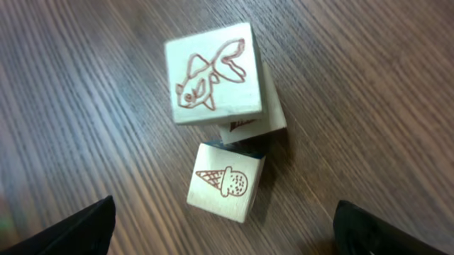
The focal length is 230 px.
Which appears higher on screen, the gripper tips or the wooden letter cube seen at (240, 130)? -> In the 2D image, the wooden letter cube seen at (240, 130) appears higher than the gripper tips.
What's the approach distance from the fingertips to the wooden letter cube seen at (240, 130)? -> 0.020 metres along the approach axis.
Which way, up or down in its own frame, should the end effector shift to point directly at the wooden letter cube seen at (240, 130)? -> The gripper should go up.
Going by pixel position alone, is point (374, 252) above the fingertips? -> No.
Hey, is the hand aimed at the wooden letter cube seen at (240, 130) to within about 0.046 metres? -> yes
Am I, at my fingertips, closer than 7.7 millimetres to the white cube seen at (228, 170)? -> no
